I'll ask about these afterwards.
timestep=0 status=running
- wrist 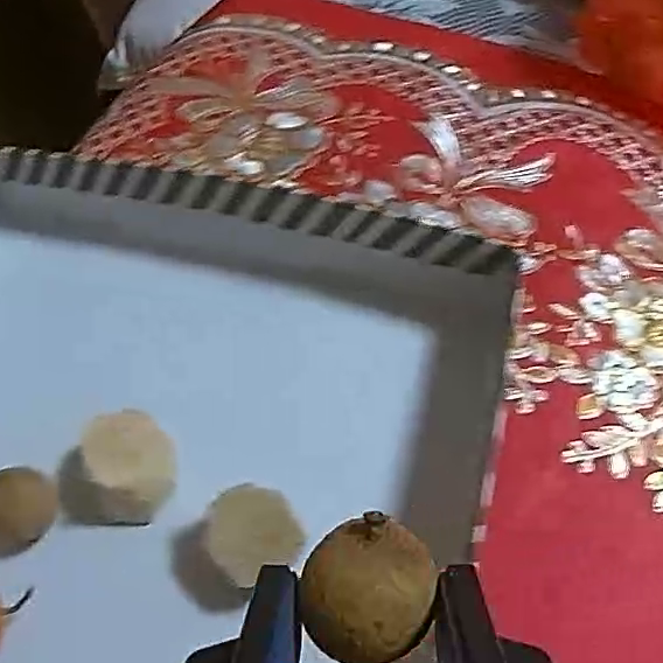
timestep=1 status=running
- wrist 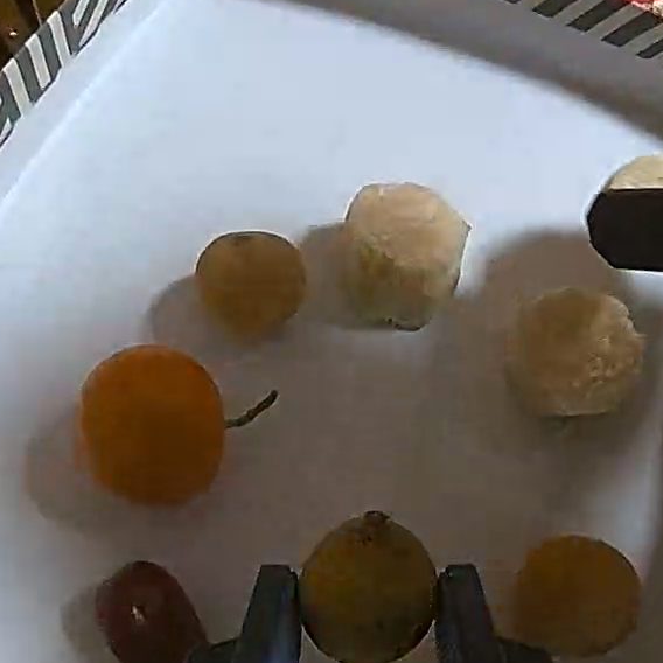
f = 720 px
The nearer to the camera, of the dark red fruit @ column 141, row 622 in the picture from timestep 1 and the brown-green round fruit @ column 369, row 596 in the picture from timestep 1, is the brown-green round fruit.
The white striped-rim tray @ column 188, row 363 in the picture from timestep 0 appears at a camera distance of 0.26 m.
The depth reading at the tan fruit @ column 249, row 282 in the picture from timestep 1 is 0.16 m.
